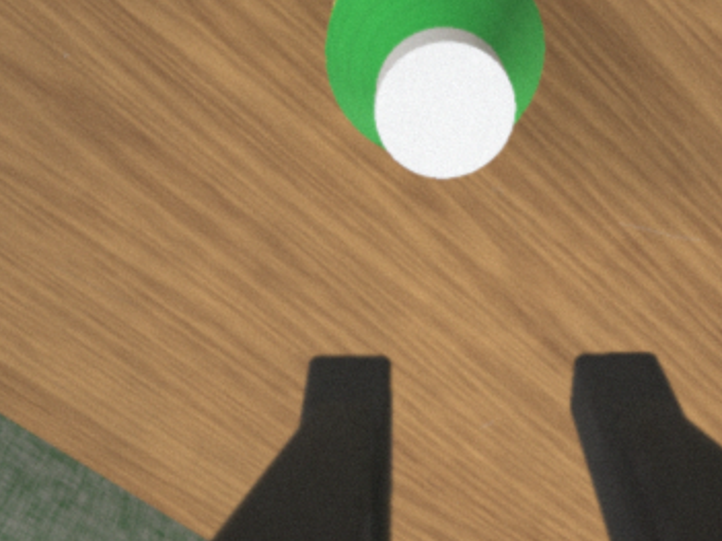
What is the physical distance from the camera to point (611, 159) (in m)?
0.349

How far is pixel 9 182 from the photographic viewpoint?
1.184ft

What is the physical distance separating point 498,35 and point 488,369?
0.727 ft

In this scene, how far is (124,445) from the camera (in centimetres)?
42.6

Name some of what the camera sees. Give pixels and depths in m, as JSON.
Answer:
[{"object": "bottle", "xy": [435, 62], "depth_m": 0.183}]

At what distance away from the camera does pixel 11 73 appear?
33.9 cm

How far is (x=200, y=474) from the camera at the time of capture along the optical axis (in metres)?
0.433

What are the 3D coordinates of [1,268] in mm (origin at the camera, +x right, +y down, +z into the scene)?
(-154, -1, 380)

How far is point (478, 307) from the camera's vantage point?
15.10 inches

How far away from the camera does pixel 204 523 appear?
1.474 feet

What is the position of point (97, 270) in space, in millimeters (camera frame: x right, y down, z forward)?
(-113, 0, 380)

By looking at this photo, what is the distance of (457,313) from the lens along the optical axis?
15.17 inches
